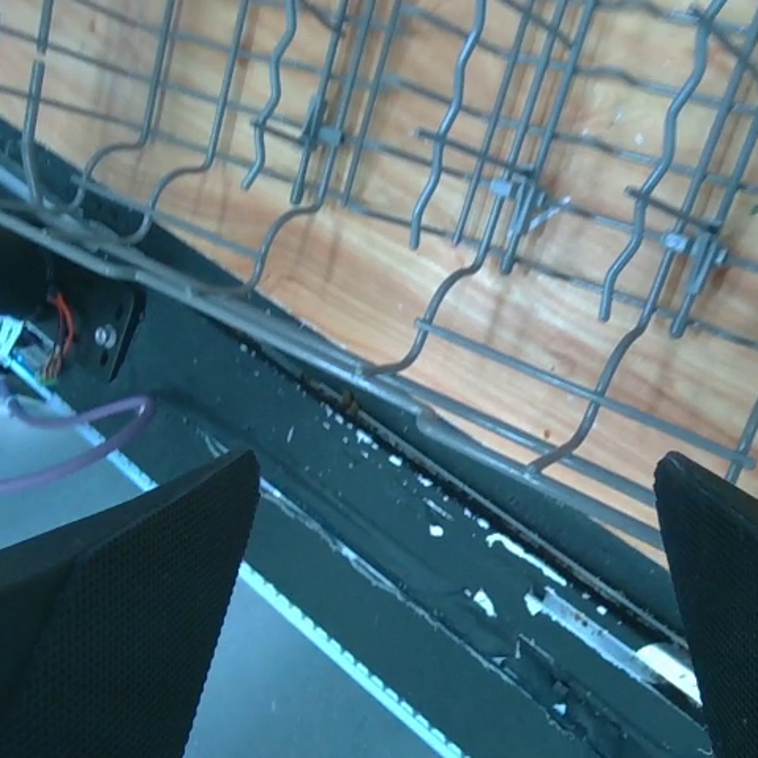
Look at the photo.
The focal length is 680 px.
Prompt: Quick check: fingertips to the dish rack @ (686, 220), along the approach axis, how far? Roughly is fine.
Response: About 153 mm

